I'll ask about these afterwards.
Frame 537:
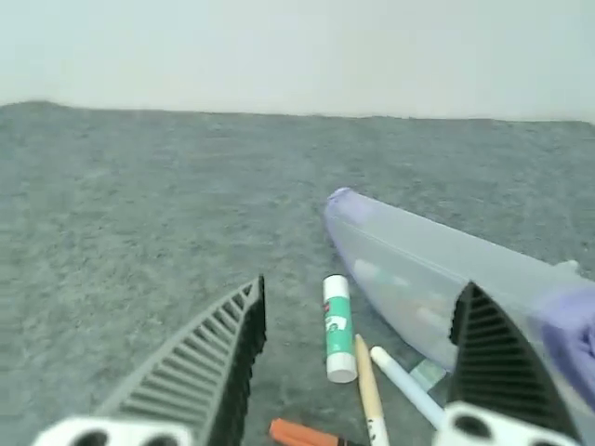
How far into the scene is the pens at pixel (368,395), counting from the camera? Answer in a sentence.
Relative to the camera, the pens at pixel (368,395) sit at a depth of 26.9 centimetres.
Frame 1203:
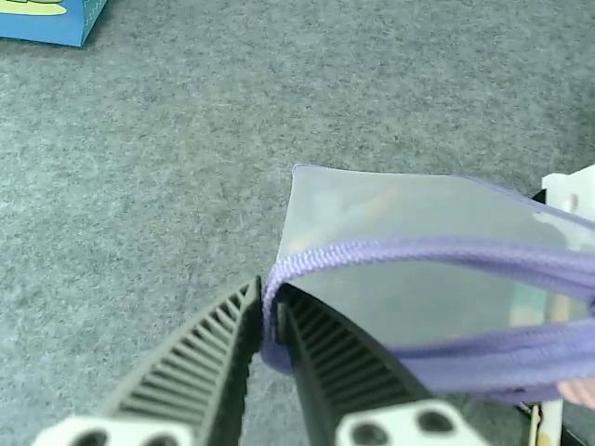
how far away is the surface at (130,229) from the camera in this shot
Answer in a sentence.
In this image, the depth of the surface at (130,229) is roughly 29.5 centimetres.
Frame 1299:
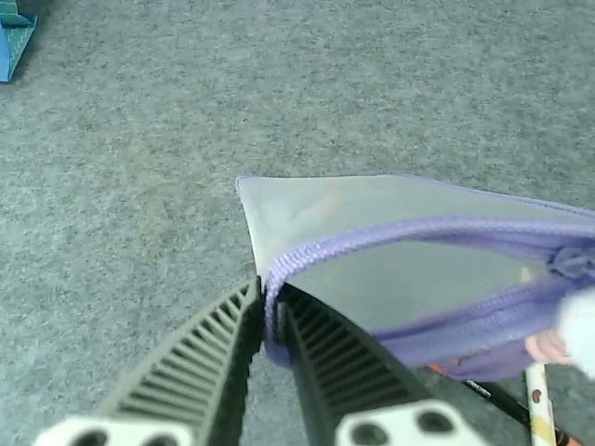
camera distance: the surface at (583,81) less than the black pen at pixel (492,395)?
No
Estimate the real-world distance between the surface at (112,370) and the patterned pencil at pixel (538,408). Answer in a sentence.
distance from the surface at (112,370) to the patterned pencil at pixel (538,408) is roughly 26.0 centimetres
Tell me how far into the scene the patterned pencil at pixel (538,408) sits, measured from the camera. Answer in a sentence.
The estimated depth of the patterned pencil at pixel (538,408) from the camera is 25.2 centimetres.
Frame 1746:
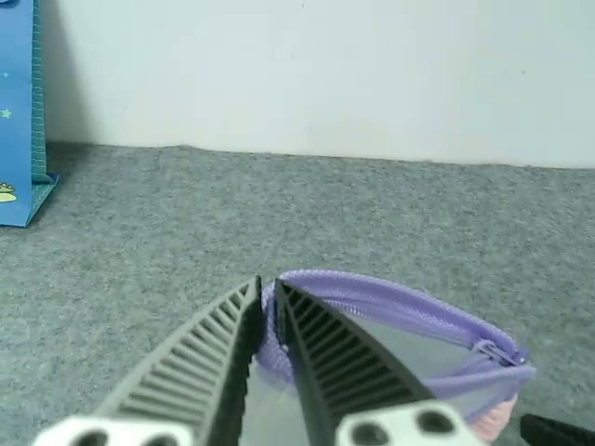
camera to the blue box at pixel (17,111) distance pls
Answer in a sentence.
The blue box at pixel (17,111) appears at a camera distance of 37.0 centimetres.
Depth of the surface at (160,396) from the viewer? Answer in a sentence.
The surface at (160,396) appears at a camera distance of 8.4 centimetres.
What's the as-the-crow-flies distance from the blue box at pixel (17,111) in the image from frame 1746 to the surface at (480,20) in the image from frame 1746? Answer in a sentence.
The straight-line distance between the blue box at pixel (17,111) in the image from frame 1746 and the surface at (480,20) in the image from frame 1746 is 44.4 centimetres.
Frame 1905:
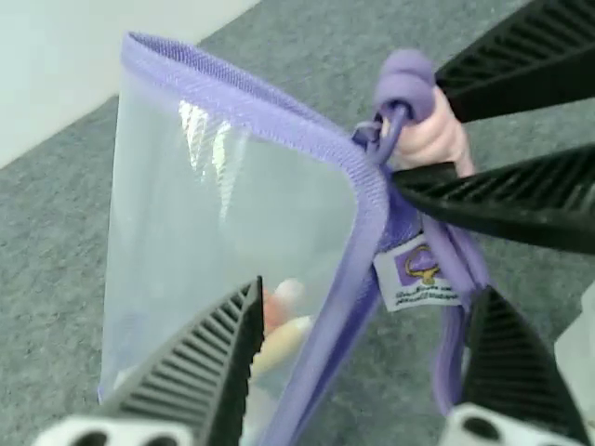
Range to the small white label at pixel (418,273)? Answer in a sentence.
Judging by eye, the small white label at pixel (418,273) is 12.8 centimetres from the camera.
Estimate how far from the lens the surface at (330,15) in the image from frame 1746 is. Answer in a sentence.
The surface at (330,15) in the image from frame 1746 has a depth from the camera of 40.9 centimetres.
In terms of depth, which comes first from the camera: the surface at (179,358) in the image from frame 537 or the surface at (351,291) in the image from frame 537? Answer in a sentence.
Measured from the camera, the closer of the surface at (179,358) in the image from frame 537 and the surface at (351,291) in the image from frame 537 is the surface at (179,358) in the image from frame 537.
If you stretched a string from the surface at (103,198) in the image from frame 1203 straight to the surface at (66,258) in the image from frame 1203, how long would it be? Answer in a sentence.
As the crow flies, the surface at (103,198) in the image from frame 1203 to the surface at (66,258) in the image from frame 1203 is 4.9 centimetres.
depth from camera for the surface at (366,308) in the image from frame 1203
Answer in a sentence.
The camera sees the surface at (366,308) in the image from frame 1203 at a depth of 26.8 centimetres.
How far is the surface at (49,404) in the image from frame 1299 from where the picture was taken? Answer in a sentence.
The distance between the lens and the surface at (49,404) in the image from frame 1299 is 25.4 centimetres.
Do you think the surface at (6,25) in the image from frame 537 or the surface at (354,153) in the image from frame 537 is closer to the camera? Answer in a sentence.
Comparing the surface at (6,25) in the image from frame 537 with the surface at (354,153) in the image from frame 537, the nearer to the camera is the surface at (6,25) in the image from frame 537.
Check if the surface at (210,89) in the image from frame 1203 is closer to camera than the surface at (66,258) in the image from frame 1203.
No
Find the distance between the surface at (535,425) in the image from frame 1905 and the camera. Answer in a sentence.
In camera coordinates, the surface at (535,425) in the image from frame 1905 has a depth of 8.0 centimetres.
